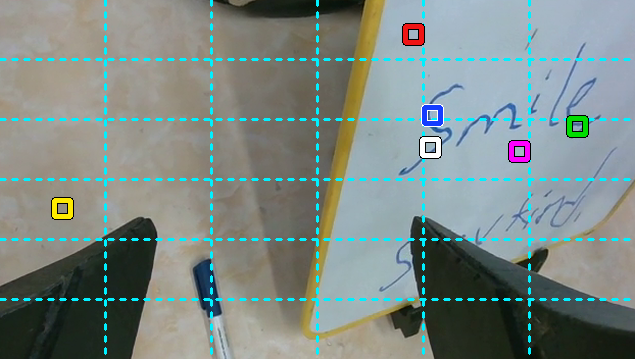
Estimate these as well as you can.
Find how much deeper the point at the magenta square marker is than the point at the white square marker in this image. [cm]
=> 5.0
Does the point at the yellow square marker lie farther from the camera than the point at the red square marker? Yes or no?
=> yes
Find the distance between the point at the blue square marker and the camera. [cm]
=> 22.9
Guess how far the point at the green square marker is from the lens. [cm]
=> 31.3
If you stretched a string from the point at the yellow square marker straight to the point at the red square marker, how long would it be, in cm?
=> 26.4
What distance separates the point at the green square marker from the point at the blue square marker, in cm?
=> 14.5
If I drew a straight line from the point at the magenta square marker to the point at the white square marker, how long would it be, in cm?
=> 8.5
